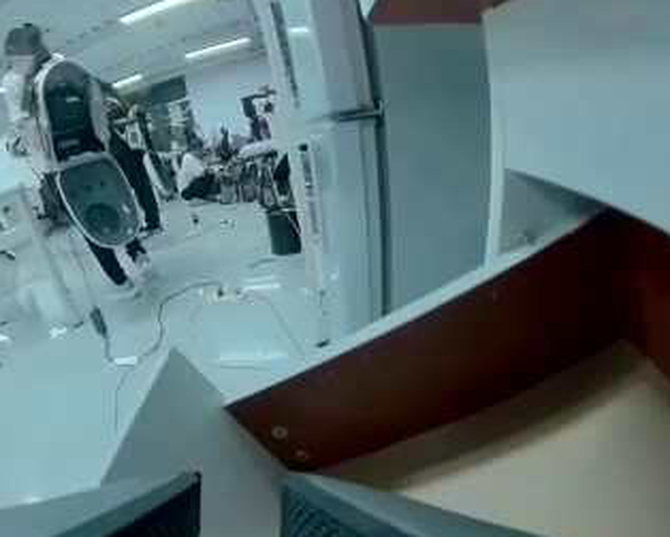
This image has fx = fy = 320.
From the viewpoint of this photo, the point at (295, 122) is 81.3cm away.
The z-distance from the camera to the point at (203, 273) is 174.2cm.
The distance between the lens and the point at (536, 226) is 18.4cm.
The point at (291, 243) appears at a camera distance of 184.9cm.
The depth gap between the point at (361, 408) and the farther point at (385, 305) is 22.2cm.
The depth of the point at (374, 263) is 41.3cm.
The 3D distance between the point at (385, 305) and the point at (295, 122) comes to 58.8cm.
